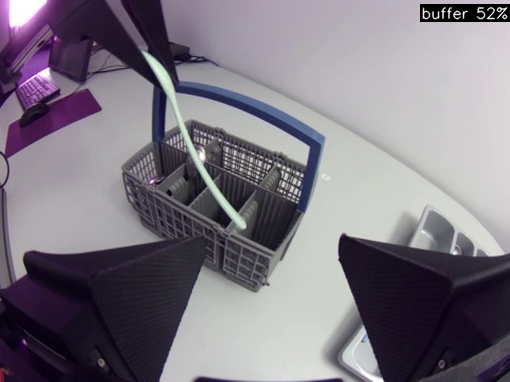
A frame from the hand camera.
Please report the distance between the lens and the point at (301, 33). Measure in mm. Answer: About 634 mm.
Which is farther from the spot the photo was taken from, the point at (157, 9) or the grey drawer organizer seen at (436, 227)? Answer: The grey drawer organizer seen at (436, 227) is further.
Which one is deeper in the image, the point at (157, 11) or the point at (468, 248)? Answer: Farther: the point at (468, 248)
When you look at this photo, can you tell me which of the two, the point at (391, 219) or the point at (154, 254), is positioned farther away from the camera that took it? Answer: The point at (391, 219) is more distant.
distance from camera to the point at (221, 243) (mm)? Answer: Maybe 249 mm.
